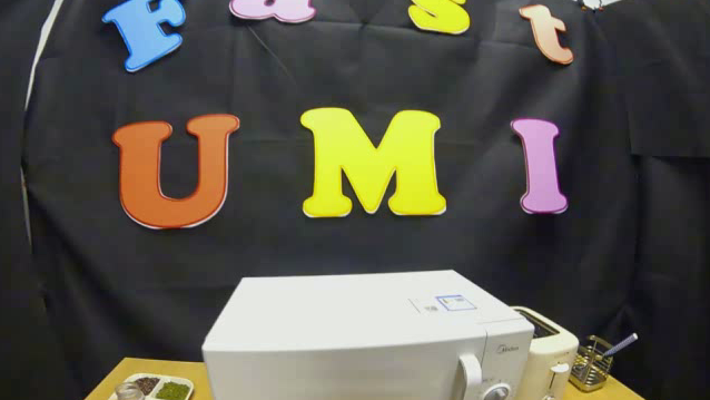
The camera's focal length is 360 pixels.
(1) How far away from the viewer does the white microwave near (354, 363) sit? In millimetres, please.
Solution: ~330 mm
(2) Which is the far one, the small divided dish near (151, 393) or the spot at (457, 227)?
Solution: the spot at (457, 227)
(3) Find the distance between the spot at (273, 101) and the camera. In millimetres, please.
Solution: ~785 mm
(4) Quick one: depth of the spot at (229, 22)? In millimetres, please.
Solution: ~757 mm
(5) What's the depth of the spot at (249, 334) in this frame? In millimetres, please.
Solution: ~341 mm
